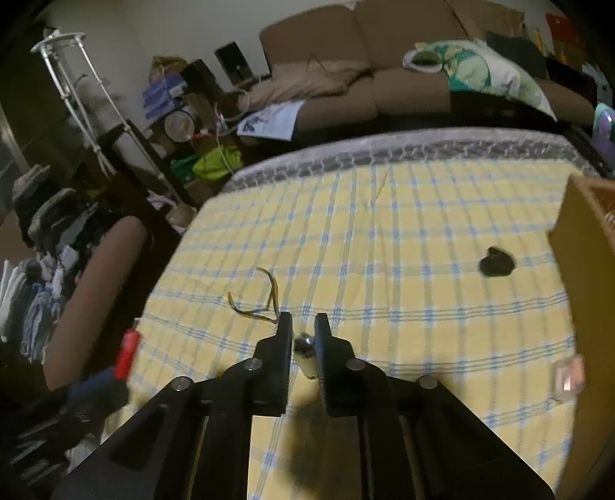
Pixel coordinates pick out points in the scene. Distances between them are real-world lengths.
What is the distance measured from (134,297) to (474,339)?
2.895ft

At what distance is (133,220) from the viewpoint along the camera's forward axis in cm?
69.5

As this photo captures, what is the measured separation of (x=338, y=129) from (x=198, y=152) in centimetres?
83.3

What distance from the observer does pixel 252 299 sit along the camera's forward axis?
0.25 m

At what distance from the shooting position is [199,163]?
3.729 ft

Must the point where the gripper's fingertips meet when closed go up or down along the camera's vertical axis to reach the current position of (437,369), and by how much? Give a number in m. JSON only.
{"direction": "down", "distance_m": 0.049}

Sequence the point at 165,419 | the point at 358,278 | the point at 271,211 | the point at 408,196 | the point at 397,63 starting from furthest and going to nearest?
the point at 397,63
the point at 271,211
the point at 408,196
the point at 358,278
the point at 165,419

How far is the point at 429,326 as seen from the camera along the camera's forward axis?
0.17 m

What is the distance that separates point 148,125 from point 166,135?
0.672ft

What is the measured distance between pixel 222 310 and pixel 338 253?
0.479ft

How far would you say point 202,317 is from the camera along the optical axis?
263 millimetres

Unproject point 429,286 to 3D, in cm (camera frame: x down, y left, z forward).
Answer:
(2.7, -11.3, 18.9)

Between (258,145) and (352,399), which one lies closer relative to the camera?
(352,399)

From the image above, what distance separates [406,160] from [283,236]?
0.23 m

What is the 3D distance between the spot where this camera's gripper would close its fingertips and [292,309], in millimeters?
98

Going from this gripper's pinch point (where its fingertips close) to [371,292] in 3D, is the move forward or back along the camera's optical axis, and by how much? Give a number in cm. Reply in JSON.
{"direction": "forward", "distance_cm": 7.7}

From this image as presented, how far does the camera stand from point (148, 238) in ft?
2.44

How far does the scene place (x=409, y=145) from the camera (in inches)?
13.70

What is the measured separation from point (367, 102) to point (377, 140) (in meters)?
0.48

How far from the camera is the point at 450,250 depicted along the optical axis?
20.2 cm

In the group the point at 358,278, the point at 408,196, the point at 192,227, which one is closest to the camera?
the point at 358,278

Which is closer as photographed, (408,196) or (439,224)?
(439,224)

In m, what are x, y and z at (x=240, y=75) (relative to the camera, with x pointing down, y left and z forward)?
(-1.238, 0.423, 1.249)

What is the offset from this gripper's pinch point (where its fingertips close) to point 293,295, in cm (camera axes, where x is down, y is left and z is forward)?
(0.3, 1.0, 10.7)

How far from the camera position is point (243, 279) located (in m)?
0.28

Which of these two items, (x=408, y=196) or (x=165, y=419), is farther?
(x=408, y=196)

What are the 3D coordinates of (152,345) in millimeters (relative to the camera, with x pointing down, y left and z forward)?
(123, 205, 262)
